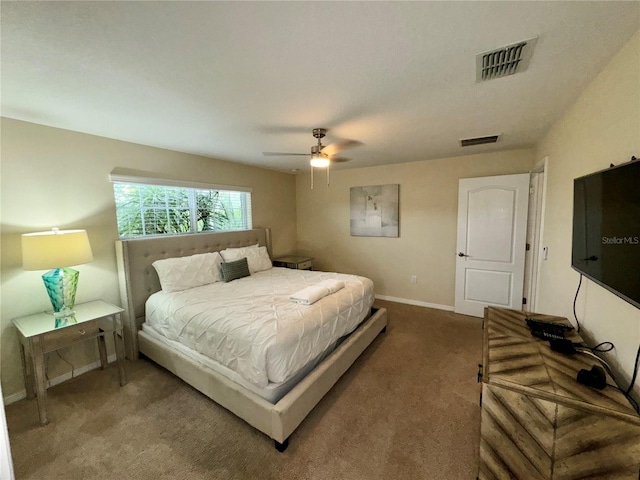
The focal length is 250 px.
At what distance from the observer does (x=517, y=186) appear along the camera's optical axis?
3.26 m

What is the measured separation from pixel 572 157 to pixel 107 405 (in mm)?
4079

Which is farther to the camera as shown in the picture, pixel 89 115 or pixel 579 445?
pixel 89 115

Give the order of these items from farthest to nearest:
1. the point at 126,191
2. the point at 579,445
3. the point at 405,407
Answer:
the point at 126,191 → the point at 405,407 → the point at 579,445

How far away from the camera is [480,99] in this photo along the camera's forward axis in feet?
5.99

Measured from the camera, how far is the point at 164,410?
202 cm

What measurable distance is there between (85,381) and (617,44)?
4432mm

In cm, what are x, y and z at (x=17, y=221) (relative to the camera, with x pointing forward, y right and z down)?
(212, -252, -15)

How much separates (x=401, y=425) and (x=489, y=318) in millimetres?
1002

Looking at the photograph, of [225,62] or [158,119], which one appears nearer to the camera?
[225,62]

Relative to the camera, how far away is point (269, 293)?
8.70 ft

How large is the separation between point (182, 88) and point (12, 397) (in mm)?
2879

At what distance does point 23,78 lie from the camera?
58.3 inches

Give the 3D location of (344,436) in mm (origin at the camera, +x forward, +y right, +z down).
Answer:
(1764, 170, 1362)

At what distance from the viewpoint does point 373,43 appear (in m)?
1.21

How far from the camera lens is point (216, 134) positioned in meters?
2.54

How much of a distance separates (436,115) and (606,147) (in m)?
1.08

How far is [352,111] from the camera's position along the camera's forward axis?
2.00 m

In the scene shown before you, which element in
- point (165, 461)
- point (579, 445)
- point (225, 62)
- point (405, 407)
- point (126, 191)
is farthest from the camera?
point (126, 191)

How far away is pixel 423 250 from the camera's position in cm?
408

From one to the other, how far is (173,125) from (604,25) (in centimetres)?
281

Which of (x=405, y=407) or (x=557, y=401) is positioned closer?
(x=557, y=401)

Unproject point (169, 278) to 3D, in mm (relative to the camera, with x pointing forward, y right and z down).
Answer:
(2752, -1628, 416)
